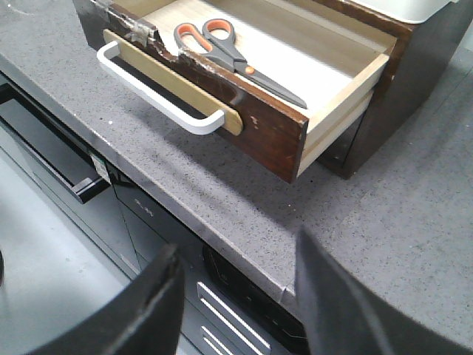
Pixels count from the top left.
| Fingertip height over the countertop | 25.9 centimeters |
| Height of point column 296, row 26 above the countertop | 12.0 centimeters |
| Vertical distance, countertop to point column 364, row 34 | 18.3 centimeters |
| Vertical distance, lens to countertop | 36.8 centimeters |
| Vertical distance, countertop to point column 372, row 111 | 11.6 centimeters |
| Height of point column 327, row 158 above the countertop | 2.0 centimeters |
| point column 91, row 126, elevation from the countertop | 0.0 centimeters |
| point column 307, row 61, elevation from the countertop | 11.7 centimeters |
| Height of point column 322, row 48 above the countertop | 11.9 centimeters |
